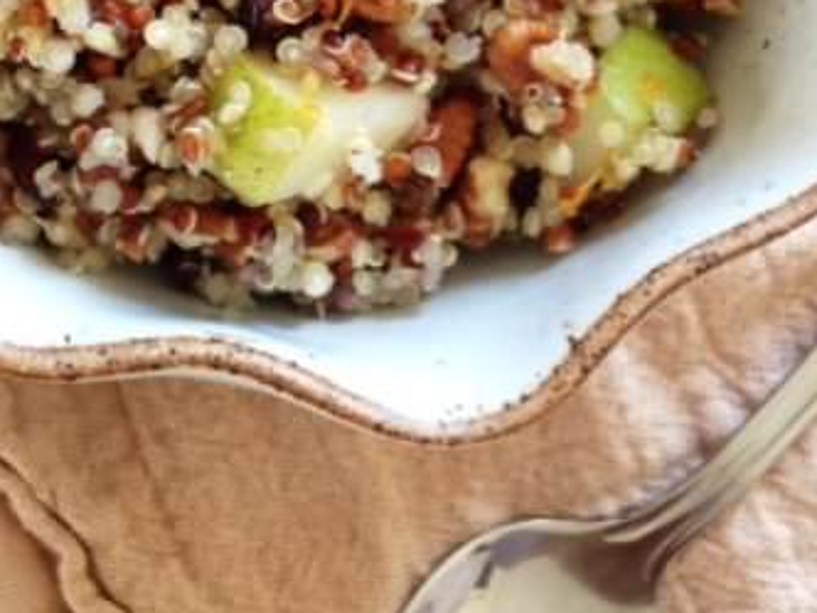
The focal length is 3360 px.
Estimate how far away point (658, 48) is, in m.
0.42
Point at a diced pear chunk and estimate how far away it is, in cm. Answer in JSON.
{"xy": [301, 129], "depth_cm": 39.5}
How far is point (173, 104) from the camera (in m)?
0.40
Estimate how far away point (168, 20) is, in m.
0.40
